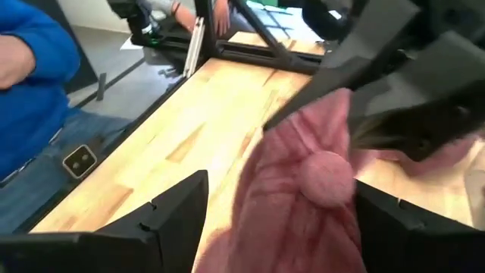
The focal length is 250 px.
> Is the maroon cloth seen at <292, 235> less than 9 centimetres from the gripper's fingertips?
yes
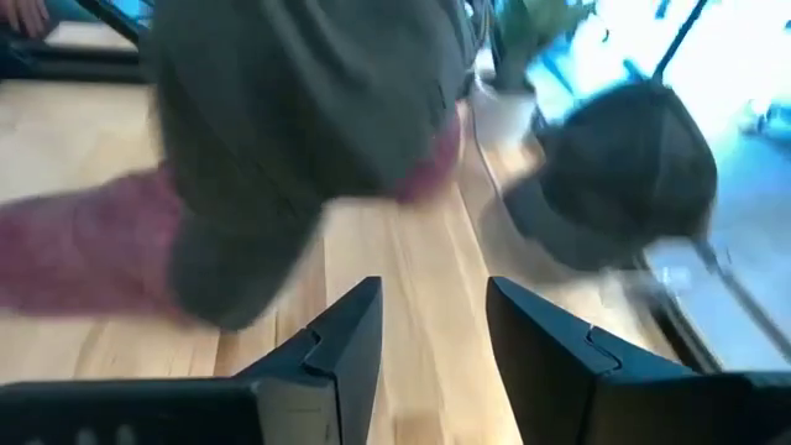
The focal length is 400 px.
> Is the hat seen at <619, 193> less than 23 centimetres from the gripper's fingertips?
no
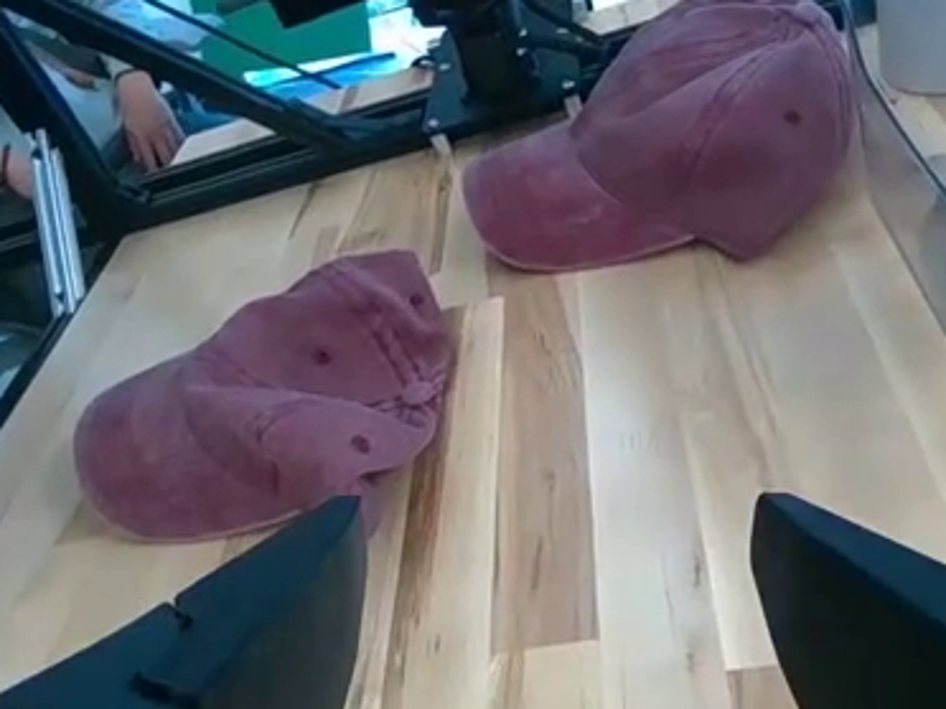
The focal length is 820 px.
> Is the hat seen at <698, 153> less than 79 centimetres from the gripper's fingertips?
yes
